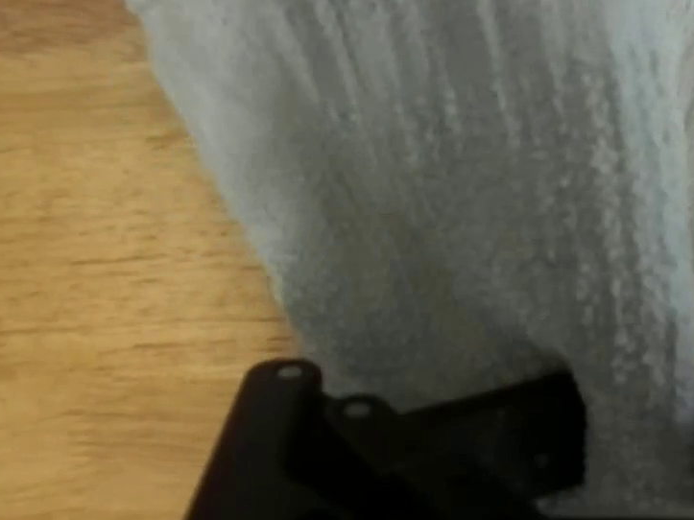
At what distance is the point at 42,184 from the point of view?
174 millimetres

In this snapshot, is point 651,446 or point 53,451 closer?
point 651,446

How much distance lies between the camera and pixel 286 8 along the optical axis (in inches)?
5.83

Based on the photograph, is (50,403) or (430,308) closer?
(430,308)

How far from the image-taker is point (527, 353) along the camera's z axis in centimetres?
14.6

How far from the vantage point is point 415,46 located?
14.2cm

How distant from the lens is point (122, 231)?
17.8 centimetres

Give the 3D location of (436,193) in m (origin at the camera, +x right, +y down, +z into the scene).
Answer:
(0.019, -0.014, 0.149)

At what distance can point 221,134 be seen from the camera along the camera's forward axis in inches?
6.41

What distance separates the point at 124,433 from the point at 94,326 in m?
0.032

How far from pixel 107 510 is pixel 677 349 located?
16.0 centimetres

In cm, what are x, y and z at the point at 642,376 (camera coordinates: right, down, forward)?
(5.5, 2.2, 12.5)

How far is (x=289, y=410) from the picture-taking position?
4.67 inches

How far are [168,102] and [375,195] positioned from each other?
0.053 m

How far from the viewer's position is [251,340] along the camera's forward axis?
0.189 m

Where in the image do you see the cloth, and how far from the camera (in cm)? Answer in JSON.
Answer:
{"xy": [474, 129], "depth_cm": 14.1}

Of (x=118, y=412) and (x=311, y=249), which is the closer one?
(x=311, y=249)

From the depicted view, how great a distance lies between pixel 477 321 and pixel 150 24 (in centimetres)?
9.6
